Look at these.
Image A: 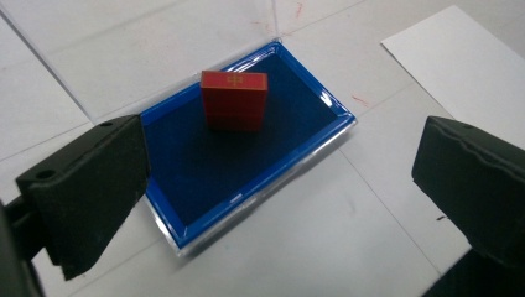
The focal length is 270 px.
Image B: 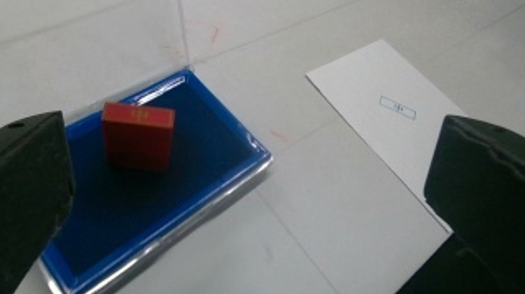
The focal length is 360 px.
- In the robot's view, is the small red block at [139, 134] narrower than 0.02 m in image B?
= nope
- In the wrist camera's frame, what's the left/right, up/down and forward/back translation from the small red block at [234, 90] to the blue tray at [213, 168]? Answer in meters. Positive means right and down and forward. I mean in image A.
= [-0.015, 0.039, 0.027]
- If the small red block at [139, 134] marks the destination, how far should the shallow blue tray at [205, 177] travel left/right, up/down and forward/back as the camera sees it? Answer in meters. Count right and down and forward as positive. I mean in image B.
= [-0.029, -0.022, -0.033]
